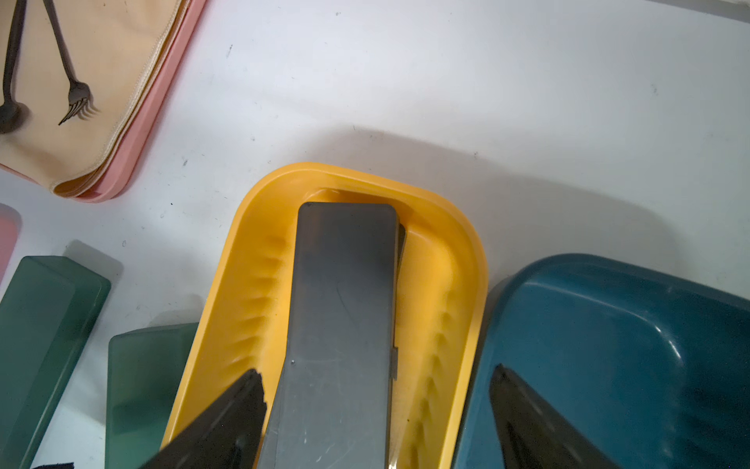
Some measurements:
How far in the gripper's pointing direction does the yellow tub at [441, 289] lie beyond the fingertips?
10.4 centimetres
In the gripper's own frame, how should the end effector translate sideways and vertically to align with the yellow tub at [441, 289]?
5.0 centimetres right, 4.1 centimetres down
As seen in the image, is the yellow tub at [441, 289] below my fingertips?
no
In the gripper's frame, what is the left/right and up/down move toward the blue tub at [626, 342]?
18.0 centimetres right, 6.3 centimetres down
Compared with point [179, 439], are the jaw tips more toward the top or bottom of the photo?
top
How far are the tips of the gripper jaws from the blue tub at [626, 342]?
20.5 centimetres
